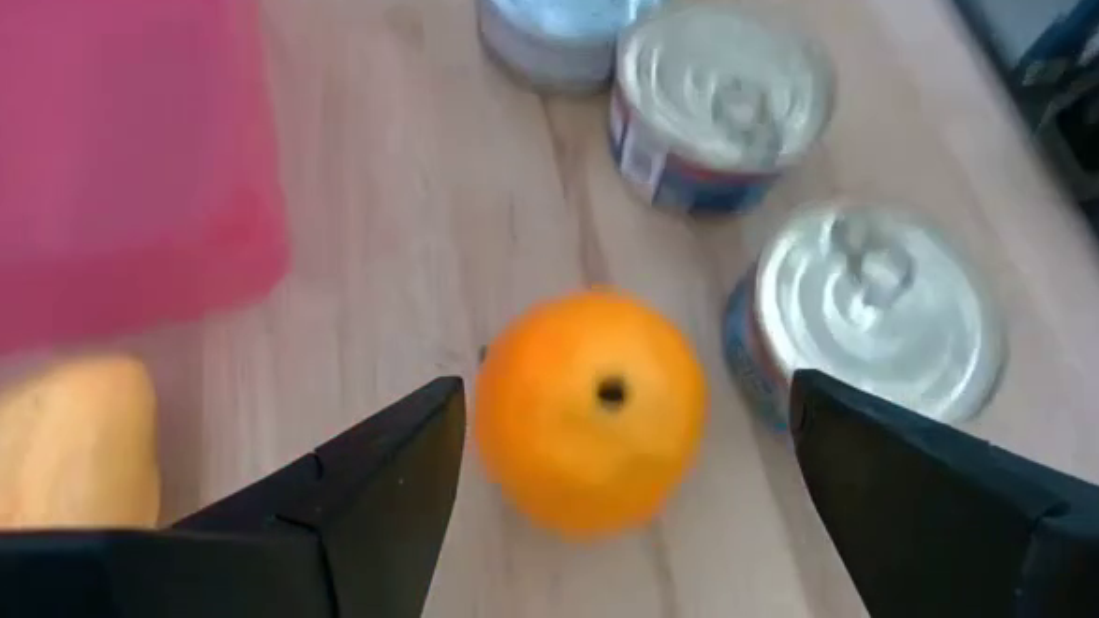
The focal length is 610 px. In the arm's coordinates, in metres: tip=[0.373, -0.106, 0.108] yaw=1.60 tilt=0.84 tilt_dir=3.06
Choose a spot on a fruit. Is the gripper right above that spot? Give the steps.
Fruit: at (588, 403)
Spot straight below the gripper: (586, 447)
Gap right in the picture ≈ 0.000 m
Gap up in the picture ≈ 0.010 m
Picture right, in the arm's axes = (cos(yaw), sin(yaw)) = (cos(1.60), sin(1.60)) = (-0.029, 1.000)
Picture up, in the arm's axes = (-sin(yaw), cos(yaw)) = (-1.000, -0.029)
Move = gap right × picture right + gap up × picture up = 0.000 × (-0.029, 1.000) + 0.010 × (-1.000, -0.029) = (-0.010, 0.000) m
Target = tip + move = (0.373, -0.106) + (-0.010, 0.000) = (0.363, -0.106) m
Distance to move = √((-0.010)² + 0.000²) = 0.010 m
Lined up (within 0.02 m)? 0.010 < 0.02, so yes
